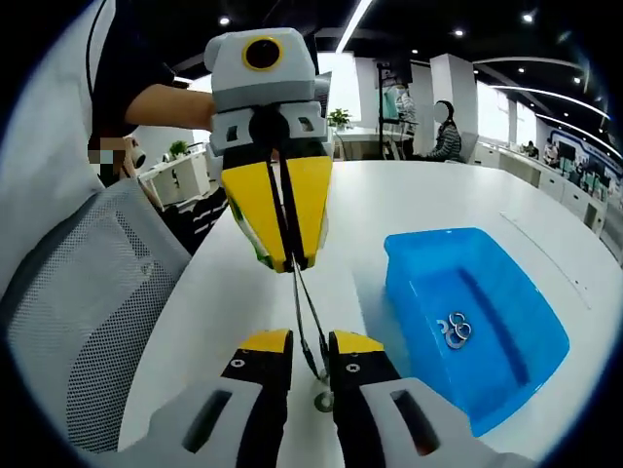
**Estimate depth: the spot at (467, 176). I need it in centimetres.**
Somewhere near 51 centimetres.

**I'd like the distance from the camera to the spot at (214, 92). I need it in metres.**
Roughly 0.11 metres from the viewpoint.

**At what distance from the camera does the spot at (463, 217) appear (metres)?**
Approximately 0.29 metres.

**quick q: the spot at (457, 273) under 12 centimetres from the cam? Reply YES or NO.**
NO.

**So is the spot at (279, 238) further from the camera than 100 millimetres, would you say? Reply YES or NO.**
NO.

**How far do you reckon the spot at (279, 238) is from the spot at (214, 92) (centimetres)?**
Estimated: 13 centimetres.

